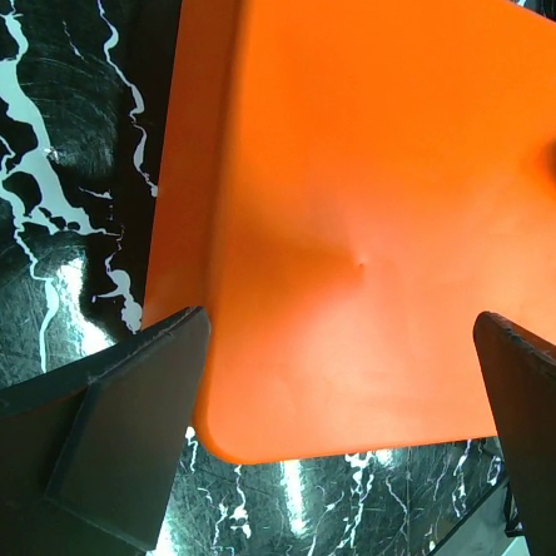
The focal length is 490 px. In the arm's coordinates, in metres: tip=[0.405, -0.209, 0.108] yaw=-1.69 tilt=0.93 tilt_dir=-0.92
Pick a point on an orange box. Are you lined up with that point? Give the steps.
Orange box: pixel (377, 120)
Spot straight below the gripper: (293, 302)
Gap right in the image ≈ 0.035 m
Gap up in the image ≈ 0.060 m
Image right, in the arm's axes = (cos(yaw), sin(yaw)) = (cos(-1.69), sin(-1.69)) = (-0.119, -0.993)
Image up, in the arm's axes = (-sin(yaw), cos(yaw)) = (0.993, -0.119)
Move = gap right * image right + gap up * image up = 0.035 * (-0.119, -0.993) + 0.060 * (0.993, -0.119) = (0.055, -0.042) m
Goal = tip + move = (0.405, -0.209) + (0.055, -0.042) = (0.460, -0.251) m
Length of the move = sqrt(0.055^2 + (-0.042)^2) = 0.069 m
Lined up (within 0.02 m)? 0.069 >= 0.02, so no
